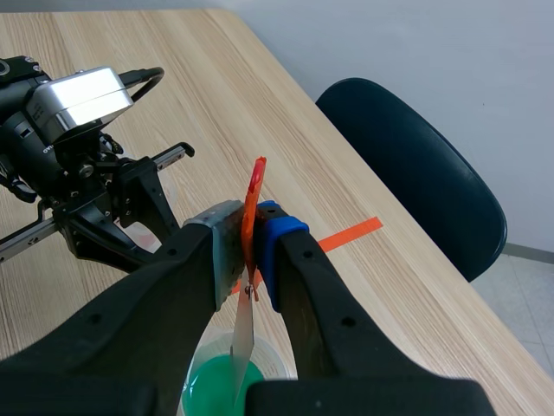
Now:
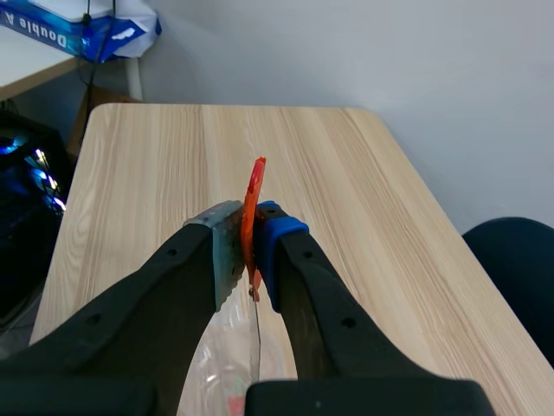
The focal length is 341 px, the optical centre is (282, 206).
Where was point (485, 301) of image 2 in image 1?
[331, 146]
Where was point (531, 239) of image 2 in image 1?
[360, 95]
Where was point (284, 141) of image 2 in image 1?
[149, 42]
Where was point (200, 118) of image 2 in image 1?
[53, 22]
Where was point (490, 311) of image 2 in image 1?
[335, 152]
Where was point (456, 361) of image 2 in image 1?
[311, 185]
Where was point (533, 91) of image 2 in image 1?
out of view
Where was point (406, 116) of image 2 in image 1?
[262, 13]
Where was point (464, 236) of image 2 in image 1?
[316, 104]
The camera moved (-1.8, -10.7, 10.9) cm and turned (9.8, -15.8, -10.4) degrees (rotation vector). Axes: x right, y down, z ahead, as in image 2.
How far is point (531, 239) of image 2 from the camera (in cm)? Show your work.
Match in image 1: (360, 95)
Lens distortion: too large to triangulate
Depth by eye ~ 48.8 cm
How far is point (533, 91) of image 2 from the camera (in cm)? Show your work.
Match in image 1: out of view, so can't triangulate
Depth by eye ~ 62.3 cm
